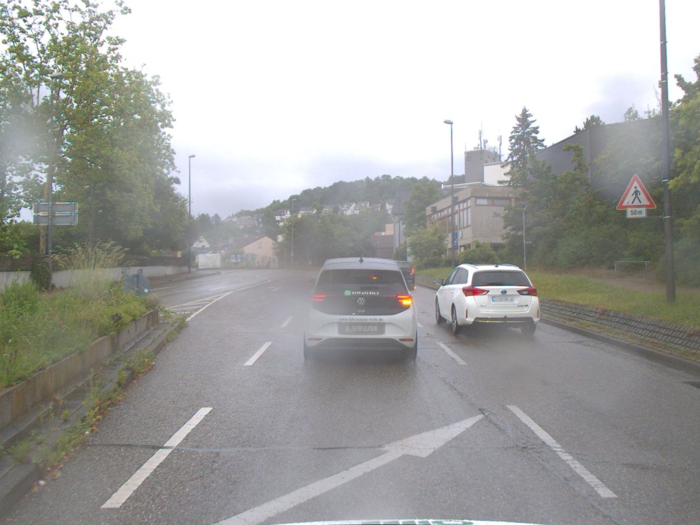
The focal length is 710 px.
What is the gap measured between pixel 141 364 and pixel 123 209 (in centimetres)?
3753

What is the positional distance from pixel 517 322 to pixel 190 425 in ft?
28.0

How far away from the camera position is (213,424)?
670cm

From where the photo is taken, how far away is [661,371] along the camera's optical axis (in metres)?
9.93

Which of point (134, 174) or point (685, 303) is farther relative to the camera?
point (134, 174)

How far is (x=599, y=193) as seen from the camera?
4701cm

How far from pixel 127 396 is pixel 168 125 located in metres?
41.7

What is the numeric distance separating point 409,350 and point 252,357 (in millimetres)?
2514

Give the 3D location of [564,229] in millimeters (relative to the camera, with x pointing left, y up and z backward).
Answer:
(-14184, 2046, -46101)

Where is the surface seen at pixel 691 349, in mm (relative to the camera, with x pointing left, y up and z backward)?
(-5427, -1316, -10997)

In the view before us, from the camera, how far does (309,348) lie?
10.2 m

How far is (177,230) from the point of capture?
55169 mm

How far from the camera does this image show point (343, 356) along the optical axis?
10.1 meters

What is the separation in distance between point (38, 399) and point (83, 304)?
18.7 ft

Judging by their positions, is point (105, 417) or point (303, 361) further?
point (303, 361)

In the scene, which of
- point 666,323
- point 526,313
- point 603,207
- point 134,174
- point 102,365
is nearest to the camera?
point 102,365

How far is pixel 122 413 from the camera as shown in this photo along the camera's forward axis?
720 cm

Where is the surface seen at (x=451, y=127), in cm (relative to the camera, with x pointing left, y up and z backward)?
(-673, 853, -4648)

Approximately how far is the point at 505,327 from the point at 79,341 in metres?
8.60

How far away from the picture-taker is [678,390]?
8549 millimetres

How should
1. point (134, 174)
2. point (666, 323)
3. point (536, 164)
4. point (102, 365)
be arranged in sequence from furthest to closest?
point (536, 164), point (134, 174), point (666, 323), point (102, 365)

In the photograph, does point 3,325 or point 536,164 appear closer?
point 3,325

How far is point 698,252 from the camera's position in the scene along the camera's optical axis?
3190 centimetres
